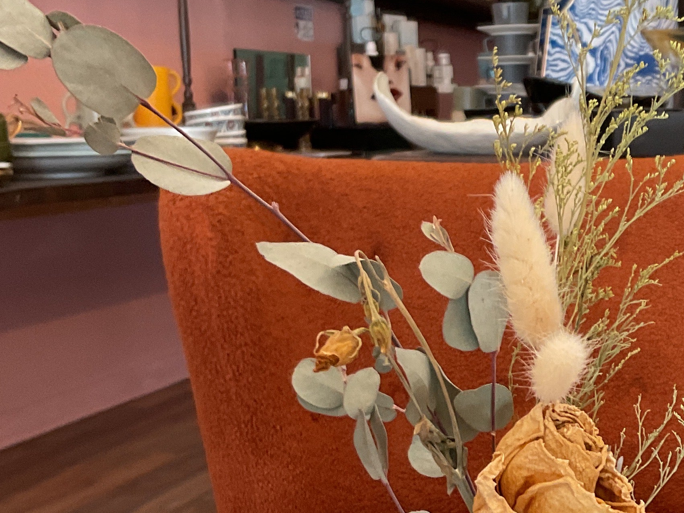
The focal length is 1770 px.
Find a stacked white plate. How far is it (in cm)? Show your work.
Position in the image: (62, 156)
Endpoints: (10, 151), (130, 162)
Apparent size = √((130 - 10)² + (162 - 151)²) = 121 px
True size ≈ 21.2 cm
Distance = focal length × true size / apparent size = 1770 × 21.2 / 121 = 310.1 cm
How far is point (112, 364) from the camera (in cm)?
397.2
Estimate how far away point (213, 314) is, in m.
1.71
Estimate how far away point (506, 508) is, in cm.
110.3
